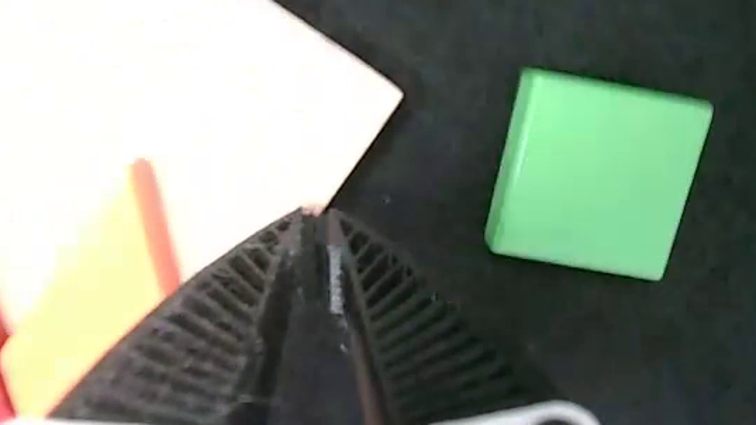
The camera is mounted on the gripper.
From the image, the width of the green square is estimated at 1.5 inches.
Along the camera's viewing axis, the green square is 4.9 inches out.
